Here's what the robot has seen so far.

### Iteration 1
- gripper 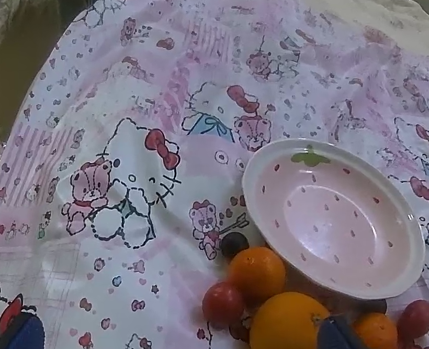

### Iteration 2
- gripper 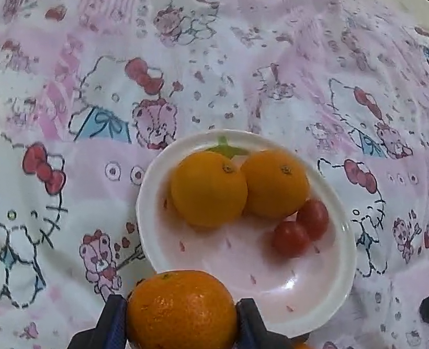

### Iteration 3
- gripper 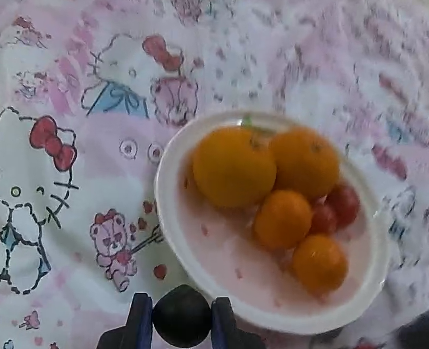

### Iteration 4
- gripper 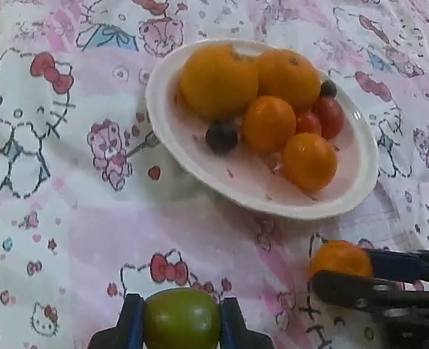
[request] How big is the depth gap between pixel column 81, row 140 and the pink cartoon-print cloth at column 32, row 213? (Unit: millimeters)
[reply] 37
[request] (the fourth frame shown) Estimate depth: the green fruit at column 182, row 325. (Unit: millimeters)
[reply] 100
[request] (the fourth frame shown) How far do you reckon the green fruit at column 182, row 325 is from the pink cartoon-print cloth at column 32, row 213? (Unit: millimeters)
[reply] 129
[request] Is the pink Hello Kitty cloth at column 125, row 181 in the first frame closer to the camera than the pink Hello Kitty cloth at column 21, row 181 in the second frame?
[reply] no
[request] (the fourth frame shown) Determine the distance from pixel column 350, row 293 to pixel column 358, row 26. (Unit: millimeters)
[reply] 395
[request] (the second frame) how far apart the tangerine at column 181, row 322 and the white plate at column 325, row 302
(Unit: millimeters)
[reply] 183
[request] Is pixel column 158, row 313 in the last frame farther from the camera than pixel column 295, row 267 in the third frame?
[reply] no
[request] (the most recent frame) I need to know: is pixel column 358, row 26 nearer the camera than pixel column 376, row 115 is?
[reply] no
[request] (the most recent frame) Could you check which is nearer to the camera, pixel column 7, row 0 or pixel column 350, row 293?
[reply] pixel column 350, row 293
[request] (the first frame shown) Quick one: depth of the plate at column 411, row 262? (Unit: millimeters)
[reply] 257
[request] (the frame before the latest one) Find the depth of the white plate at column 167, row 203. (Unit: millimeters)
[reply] 210
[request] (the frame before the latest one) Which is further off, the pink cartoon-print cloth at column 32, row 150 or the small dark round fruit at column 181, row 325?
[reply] pink cartoon-print cloth
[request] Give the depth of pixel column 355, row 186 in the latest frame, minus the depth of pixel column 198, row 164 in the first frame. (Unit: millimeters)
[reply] -74
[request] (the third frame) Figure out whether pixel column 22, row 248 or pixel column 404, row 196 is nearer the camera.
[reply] pixel column 22, row 248
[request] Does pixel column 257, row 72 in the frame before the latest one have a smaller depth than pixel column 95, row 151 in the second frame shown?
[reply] no
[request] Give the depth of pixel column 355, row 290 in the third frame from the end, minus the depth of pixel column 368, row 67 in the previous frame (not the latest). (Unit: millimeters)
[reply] -149
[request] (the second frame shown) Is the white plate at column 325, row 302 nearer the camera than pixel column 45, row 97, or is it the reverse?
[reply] white plate at column 325, row 302
